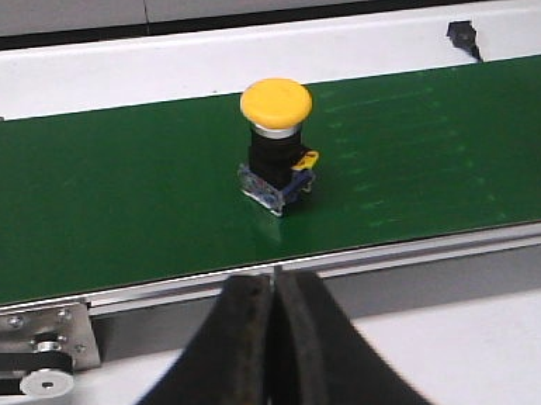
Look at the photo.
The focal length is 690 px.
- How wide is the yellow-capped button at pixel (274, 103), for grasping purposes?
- 3.6 cm
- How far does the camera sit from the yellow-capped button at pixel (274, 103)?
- 35.0 cm
